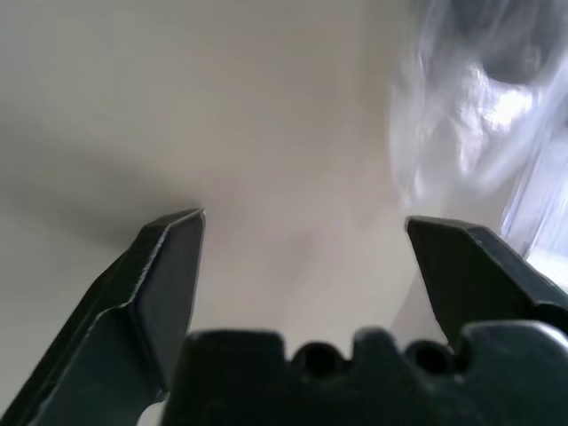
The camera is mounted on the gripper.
Input: Taking 0.12 metres as the threshold, is pixel (537, 311) beyond it from the camera? (Y/N)
Output: N
Input: what depth is pixel (144, 377) at
Use m. Number only.
Output: 0.065
Input: Pixel (519, 262) is how far from the camera? Use m. Number only.
Output: 0.065
Input: Distance of pixel (439, 313) from the lens? Use m. Number only.
Output: 0.087
Input: Camera-to-pixel (420, 259) range? Use m. Number only.
Output: 0.098
Input: How far away from the viewer does pixel (196, 343) sit? Use m. Number only.
Output: 0.052
Input: In this picture, how far from the camera is pixel (139, 185)? Use m. Number only.
Output: 0.089
